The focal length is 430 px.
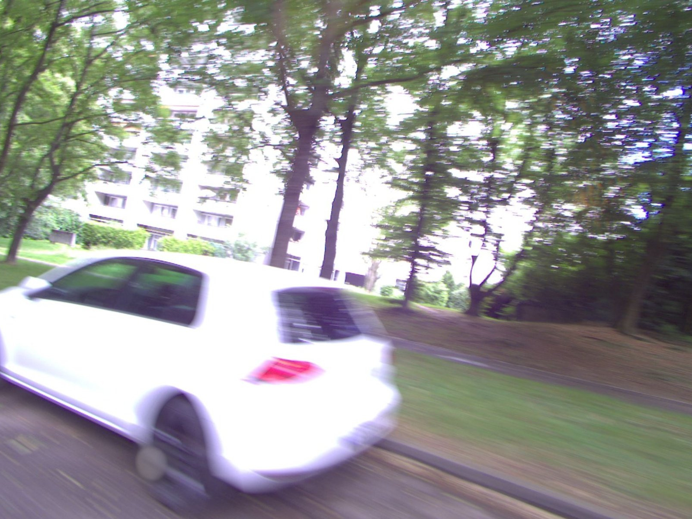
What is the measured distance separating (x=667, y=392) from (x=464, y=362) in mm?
4377

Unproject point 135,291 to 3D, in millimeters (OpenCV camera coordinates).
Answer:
(-1496, 218, 3053)

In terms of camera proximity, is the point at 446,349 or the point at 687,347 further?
the point at 687,347

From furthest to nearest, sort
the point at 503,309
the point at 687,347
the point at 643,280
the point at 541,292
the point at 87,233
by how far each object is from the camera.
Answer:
the point at 87,233 → the point at 503,309 → the point at 541,292 → the point at 643,280 → the point at 687,347

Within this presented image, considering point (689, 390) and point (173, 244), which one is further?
point (173, 244)

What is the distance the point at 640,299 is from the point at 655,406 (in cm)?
809

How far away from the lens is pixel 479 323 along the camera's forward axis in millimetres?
14483

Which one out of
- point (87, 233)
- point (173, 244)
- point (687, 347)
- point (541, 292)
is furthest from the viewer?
point (87, 233)

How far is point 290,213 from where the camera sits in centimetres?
745

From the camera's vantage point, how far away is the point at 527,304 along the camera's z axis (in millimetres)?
16808

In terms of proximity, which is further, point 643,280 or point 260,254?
point 260,254

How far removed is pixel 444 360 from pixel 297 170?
14.7ft

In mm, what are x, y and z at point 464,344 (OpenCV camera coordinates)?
(3274, 2263, 11624)

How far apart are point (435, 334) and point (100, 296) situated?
1062 cm

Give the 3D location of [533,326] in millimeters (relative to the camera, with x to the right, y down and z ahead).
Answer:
(6340, 2170, 14242)

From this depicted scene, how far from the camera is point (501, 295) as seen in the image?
2063cm

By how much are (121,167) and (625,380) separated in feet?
56.2

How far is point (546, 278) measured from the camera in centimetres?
1796

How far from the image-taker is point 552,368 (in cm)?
998

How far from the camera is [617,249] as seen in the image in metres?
15.7

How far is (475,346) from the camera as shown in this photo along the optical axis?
1149cm

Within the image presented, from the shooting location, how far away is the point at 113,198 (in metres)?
50.9

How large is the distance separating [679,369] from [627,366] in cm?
119
